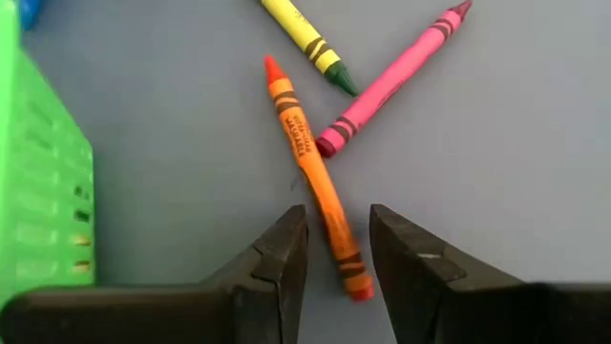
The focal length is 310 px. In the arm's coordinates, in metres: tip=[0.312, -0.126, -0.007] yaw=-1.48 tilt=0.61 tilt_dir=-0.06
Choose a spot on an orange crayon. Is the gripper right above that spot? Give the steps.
Orange crayon: pixel (305, 152)
Going straight down, the gripper lands at: (334, 224)
Error right in the image: about -0.012 m
Error up in the image: about 0.023 m
Image right, in the arm's axes = (cos(yaw), sin(yaw)) = (cos(-1.48), sin(-1.48)) = (0.091, -0.996)
Image up, in the arm's axes = (-sin(yaw), cos(yaw)) = (0.996, 0.091)
Move = error right * image right + error up * image up = -0.012 * (0.091, -0.996) + 0.023 * (0.996, 0.091) = (0.022, 0.014) m
Goal = tip + move = (0.312, -0.126) + (0.022, 0.014) = (0.334, -0.112) m
Length of the move = sqrt(0.022^2 + 0.014^2) = 0.026 m
Lined up (within 0.02 m)? 0.026 >= 0.02, so no
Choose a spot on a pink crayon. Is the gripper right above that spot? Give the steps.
Pink crayon: pixel (391, 78)
Going straight down, the gripper lands at: (334, 224)
Error right in the image: about 0.020 m
Error up in the image: about 0.052 m
Image right, in the arm's axes = (cos(yaw), sin(yaw)) = (cos(-1.48), sin(-1.48)) = (0.091, -0.996)
Image up, in the arm's axes = (-sin(yaw), cos(yaw)) = (0.996, 0.091)
Move = error right * image right + error up * image up = 0.020 * (0.091, -0.996) + 0.052 * (0.996, 0.091) = (0.054, -0.015) m
Goal = tip + move = (0.312, -0.126) + (0.054, -0.015) = (0.366, -0.141) m
Length of the move = sqrt(0.054^2 + (-0.015)^2) = 0.056 m
Lined up (within 0.02 m)? 0.056 >= 0.02, so no
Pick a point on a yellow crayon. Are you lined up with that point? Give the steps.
Yellow crayon: pixel (305, 35)
Going straight down, the gripper lands at: (334, 224)
Error right in the image: about -0.012 m
Error up in the image: about 0.066 m
Image right, in the arm's axes = (cos(yaw), sin(yaw)) = (cos(-1.48), sin(-1.48)) = (0.091, -0.996)
Image up, in the arm's axes = (-sin(yaw), cos(yaw)) = (0.996, 0.091)
Move = error right * image right + error up * image up = -0.012 * (0.091, -0.996) + 0.066 * (0.996, 0.091) = (0.065, 0.018) m
Goal = tip + move = (0.312, -0.126) + (0.065, 0.018) = (0.377, -0.108) m
Length of the move = sqrt(0.065^2 + 0.018^2) = 0.067 m
Lined up (within 0.02 m)? 0.067 >= 0.02, so no
